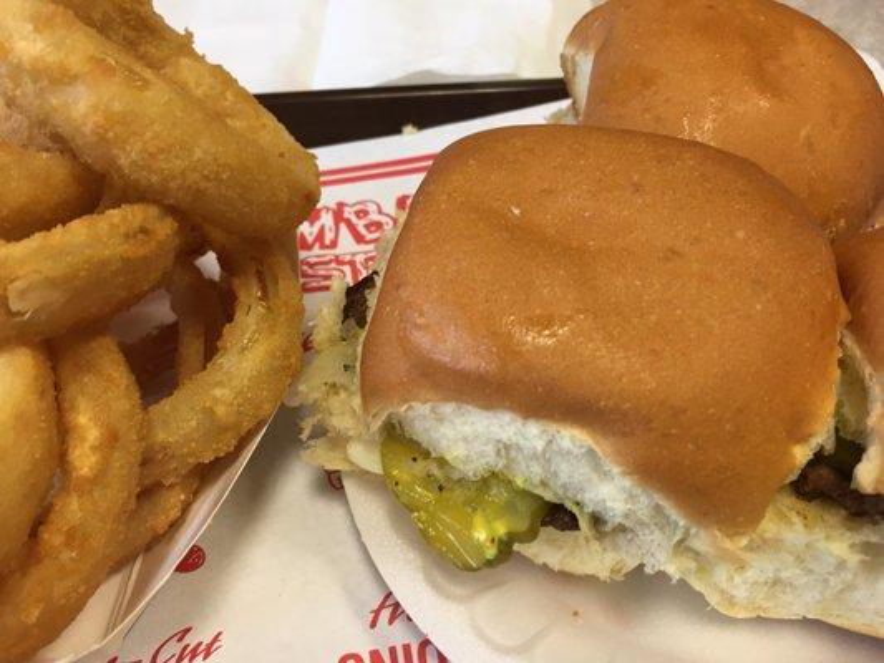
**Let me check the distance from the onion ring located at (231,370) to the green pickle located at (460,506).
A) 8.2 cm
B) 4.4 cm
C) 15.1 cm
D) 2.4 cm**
B

